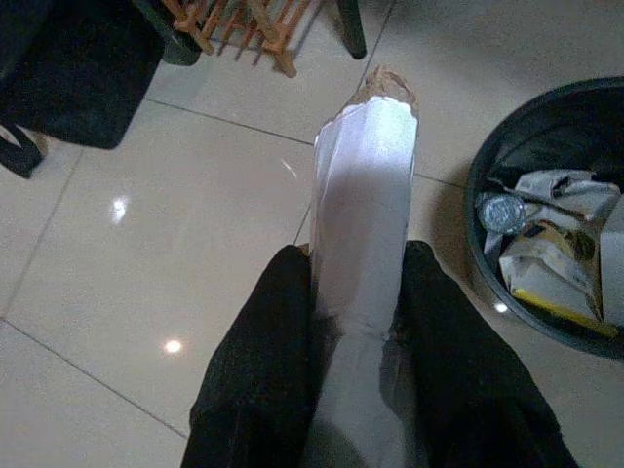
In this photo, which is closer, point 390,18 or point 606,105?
point 606,105

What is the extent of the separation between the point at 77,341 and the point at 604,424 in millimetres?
874

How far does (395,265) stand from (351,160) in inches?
0.92

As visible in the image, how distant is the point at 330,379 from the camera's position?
2.48 inches

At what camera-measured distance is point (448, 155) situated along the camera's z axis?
62.2cm

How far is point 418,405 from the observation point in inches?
2.43

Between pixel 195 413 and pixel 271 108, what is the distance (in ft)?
2.36

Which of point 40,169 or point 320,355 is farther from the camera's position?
point 40,169

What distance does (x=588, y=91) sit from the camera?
36.7cm

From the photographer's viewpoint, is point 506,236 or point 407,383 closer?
point 407,383

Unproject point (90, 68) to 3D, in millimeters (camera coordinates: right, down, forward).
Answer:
(-405, -295, 690)

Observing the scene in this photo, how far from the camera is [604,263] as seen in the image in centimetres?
37.4

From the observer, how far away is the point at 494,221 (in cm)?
43.9

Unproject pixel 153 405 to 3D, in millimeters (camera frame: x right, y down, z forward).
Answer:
(-289, 298, 686)

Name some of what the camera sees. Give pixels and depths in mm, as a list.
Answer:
- white paper scrap (363,205): 75 mm

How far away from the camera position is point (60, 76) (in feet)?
2.14

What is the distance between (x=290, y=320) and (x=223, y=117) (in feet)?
2.45

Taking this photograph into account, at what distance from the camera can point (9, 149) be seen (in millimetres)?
843
